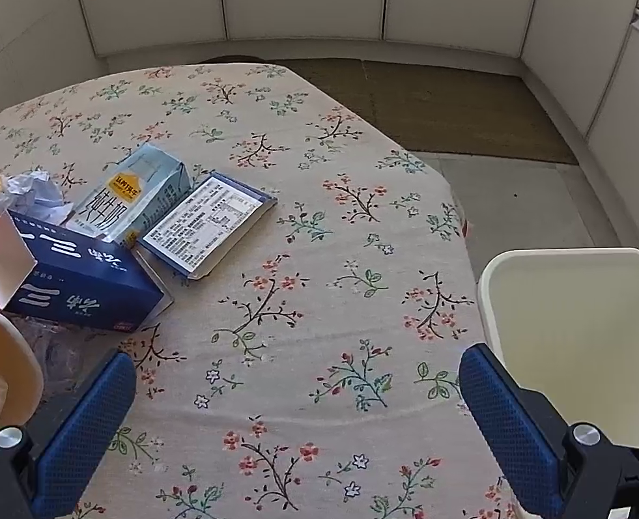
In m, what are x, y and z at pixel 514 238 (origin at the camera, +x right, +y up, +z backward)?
(0.339, 0.033, -0.642)

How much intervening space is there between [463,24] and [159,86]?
0.807 m

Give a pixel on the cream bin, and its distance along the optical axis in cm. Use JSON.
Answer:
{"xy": [599, 351], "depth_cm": 36.9}

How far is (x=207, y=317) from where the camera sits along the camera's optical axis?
259 millimetres

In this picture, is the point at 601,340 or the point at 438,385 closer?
the point at 438,385

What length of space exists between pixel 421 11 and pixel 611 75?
48.8 cm

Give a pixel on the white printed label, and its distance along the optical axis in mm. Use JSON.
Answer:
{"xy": [208, 221], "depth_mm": 286}

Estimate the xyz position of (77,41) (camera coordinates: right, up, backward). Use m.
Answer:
(-0.626, 0.564, -0.791)

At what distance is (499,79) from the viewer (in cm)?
95.8

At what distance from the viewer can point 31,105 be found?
1.400 feet

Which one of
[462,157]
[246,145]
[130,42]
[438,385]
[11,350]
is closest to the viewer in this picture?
[11,350]

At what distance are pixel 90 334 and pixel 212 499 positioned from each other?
142 mm

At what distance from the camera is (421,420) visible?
22.1 cm

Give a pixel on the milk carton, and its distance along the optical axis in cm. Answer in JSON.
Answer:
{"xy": [137, 198], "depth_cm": 29.5}

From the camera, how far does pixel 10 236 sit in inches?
6.53

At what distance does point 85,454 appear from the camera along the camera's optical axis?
0.072m

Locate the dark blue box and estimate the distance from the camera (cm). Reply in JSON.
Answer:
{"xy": [78, 286], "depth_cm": 18.7}

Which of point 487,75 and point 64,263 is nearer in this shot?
point 64,263

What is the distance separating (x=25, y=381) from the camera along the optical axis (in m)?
0.171

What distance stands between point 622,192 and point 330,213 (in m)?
0.621

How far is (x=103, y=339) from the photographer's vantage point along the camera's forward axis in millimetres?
245
